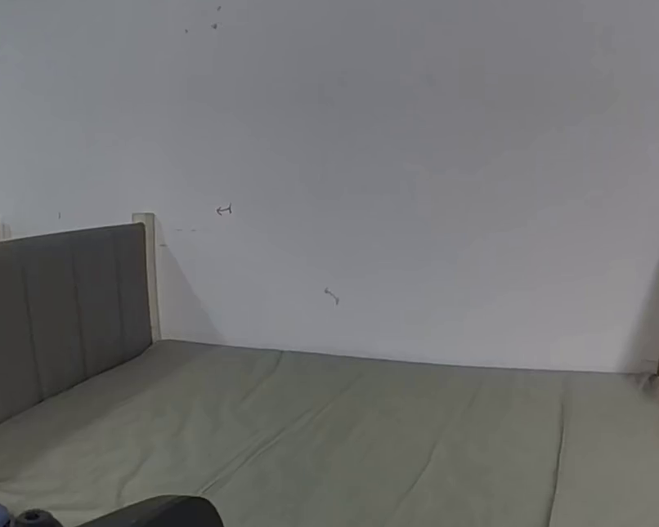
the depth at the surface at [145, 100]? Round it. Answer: Roughly 54 inches from the viewpoint.
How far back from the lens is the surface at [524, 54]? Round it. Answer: Somewhere near 41 inches.
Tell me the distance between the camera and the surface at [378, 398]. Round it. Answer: 39 inches from the camera.
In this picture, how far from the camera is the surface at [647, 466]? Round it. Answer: 24 inches from the camera.
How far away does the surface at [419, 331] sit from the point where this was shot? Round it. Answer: Maybe 48 inches.
